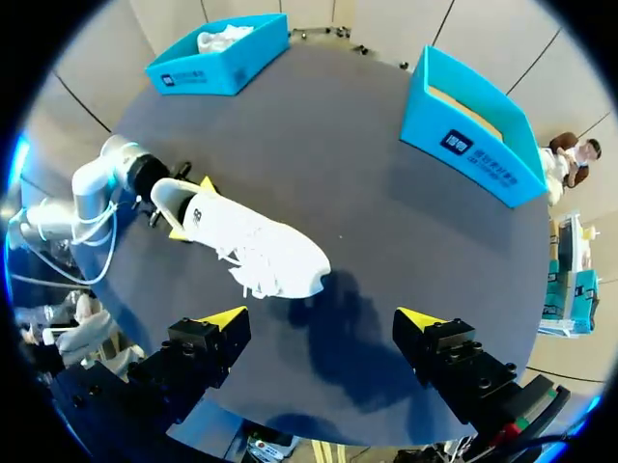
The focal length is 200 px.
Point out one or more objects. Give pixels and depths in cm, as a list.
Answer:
- empty box (473, 135): 25.9 cm
- shoe (252, 242): 23.2 cm

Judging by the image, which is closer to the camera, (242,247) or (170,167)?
(242,247)

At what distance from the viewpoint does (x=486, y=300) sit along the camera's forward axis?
318 millimetres

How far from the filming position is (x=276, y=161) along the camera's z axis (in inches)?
13.80

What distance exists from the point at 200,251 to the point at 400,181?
0.39m

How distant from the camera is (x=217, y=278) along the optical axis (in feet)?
1.01

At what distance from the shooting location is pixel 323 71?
411 mm

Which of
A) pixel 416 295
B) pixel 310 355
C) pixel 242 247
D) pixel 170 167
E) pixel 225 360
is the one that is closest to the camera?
pixel 225 360

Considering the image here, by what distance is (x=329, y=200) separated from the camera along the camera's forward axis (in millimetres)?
341

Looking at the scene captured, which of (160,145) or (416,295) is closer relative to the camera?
(416,295)

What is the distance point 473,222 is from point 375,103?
350mm

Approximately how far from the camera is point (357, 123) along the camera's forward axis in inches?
14.81

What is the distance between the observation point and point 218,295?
0.991 ft

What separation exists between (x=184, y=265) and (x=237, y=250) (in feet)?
0.55

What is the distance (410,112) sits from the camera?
31.5cm

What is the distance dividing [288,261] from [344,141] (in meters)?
0.27

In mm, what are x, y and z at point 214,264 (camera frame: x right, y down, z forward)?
(-185, 47, 311)

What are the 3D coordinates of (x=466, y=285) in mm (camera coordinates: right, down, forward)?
(287, 97, 323)
